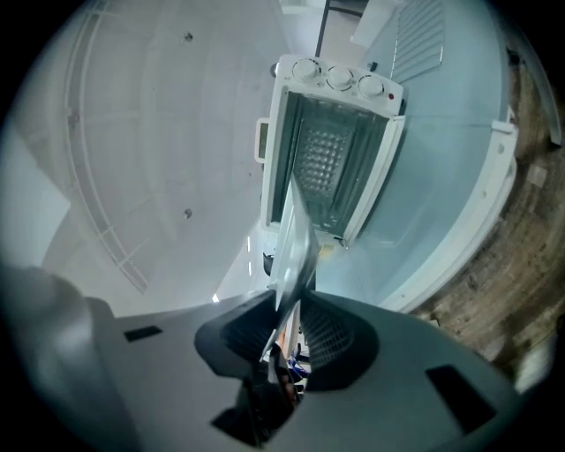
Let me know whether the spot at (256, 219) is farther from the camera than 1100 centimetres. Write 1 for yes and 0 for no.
0
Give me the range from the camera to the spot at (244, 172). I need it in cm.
488.1 centimetres.
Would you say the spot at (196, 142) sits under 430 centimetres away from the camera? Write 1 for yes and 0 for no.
1
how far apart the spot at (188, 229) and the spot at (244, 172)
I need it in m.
About 3.024 metres, straight-line.
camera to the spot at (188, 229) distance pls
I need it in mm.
Approximately 2981 millimetres.
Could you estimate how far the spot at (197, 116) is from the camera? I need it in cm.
225.3 centimetres or so.
